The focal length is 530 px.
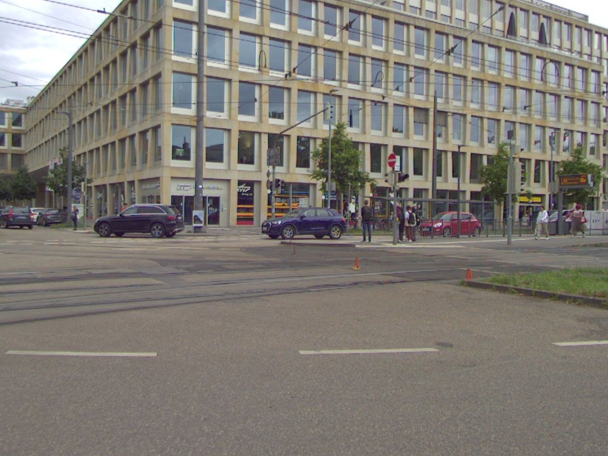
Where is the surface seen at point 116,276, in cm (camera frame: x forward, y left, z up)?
(1048, 382, -96)

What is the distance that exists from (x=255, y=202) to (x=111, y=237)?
832 inches

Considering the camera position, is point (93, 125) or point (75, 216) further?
point (93, 125)

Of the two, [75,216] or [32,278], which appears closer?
[32,278]

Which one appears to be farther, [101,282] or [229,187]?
[229,187]

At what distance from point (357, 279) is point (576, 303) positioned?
375cm

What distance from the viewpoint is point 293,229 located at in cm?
2646

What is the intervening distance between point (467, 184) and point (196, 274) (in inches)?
1965

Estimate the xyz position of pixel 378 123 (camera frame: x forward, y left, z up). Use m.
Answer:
(50.06, -6.73, 9.21)

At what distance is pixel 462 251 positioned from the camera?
62.2 ft

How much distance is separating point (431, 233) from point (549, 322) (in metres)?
20.8

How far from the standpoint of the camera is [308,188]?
45.4m

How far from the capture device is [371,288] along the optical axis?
975 cm

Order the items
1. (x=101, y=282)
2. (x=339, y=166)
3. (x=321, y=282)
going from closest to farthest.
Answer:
(x=101, y=282)
(x=321, y=282)
(x=339, y=166)

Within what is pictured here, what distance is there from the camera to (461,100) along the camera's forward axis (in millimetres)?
56658

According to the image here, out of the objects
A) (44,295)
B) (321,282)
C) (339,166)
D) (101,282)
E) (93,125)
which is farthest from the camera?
(93,125)

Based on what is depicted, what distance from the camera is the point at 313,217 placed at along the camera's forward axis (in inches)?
1060

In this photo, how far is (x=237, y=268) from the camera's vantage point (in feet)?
40.4

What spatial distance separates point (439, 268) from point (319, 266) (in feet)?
9.51

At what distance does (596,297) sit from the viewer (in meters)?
9.19

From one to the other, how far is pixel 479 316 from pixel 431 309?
65 cm

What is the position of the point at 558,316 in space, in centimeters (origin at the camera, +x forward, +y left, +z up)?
(793, -342, -115)

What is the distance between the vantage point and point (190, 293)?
858 cm
